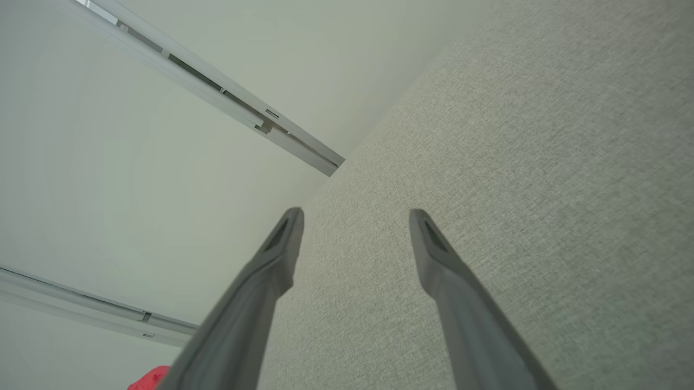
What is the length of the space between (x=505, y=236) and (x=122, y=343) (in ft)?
4.397

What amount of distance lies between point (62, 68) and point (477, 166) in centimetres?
88.1

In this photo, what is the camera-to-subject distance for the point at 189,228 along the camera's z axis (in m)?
0.874

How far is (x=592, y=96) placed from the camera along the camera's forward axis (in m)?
0.165

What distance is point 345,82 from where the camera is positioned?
2.159ft

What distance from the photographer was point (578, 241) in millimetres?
137

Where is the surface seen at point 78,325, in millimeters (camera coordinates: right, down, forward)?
(-957, 469, 903)

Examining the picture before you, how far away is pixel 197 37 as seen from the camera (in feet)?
1.888

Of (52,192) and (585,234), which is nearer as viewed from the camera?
(585,234)

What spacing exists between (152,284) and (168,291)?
0.066 m

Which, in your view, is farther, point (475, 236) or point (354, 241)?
point (354, 241)

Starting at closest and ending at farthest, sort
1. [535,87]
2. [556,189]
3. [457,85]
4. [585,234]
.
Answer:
[585,234]
[556,189]
[535,87]
[457,85]

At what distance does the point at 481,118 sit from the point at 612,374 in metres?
0.190

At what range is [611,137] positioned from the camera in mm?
146

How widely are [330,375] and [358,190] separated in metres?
0.199

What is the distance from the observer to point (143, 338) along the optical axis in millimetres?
1018

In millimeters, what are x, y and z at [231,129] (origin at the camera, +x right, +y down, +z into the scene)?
(-306, -170, 703)

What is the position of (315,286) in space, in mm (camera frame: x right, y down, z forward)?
(-37, 106, 307)

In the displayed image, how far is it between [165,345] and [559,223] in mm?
1378

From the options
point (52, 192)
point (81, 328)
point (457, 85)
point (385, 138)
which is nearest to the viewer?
point (457, 85)

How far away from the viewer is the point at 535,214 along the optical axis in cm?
15.9

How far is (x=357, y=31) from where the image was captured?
0.596 metres
